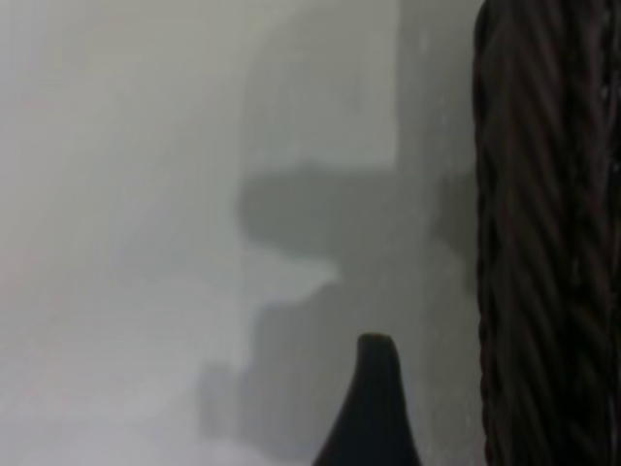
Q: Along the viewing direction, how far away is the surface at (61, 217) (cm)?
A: Approximately 22.5 cm.
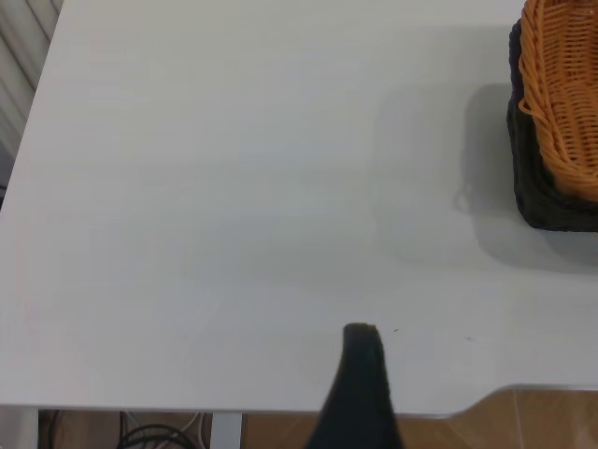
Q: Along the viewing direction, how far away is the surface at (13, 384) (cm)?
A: Approximately 44.3 cm.
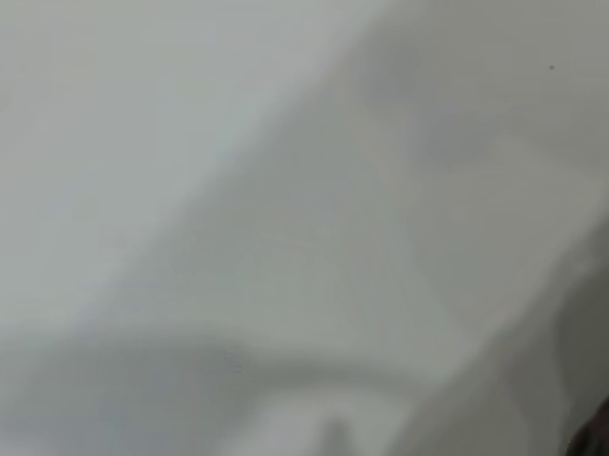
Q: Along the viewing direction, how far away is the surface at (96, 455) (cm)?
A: Approximately 35.7 cm.
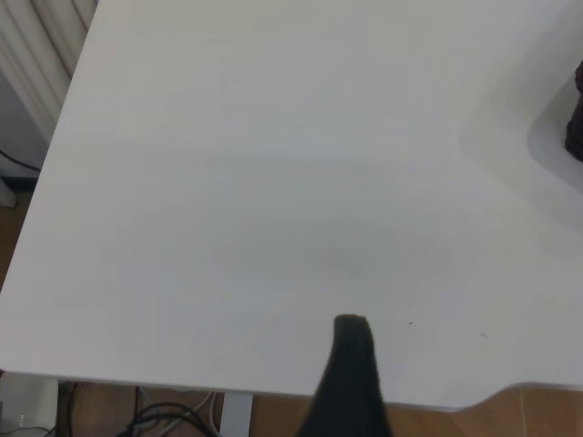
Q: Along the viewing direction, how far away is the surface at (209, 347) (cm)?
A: Approximately 45.4 cm.
